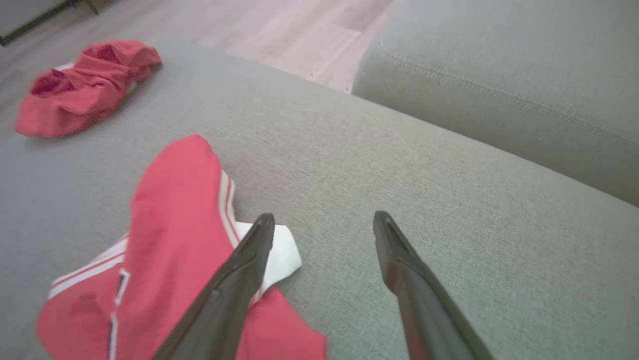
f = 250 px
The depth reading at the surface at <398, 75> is 42.1 cm.
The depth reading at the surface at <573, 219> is 21.6 cm.
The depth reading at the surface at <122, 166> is 27.9 cm.
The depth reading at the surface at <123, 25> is 125.0 cm.
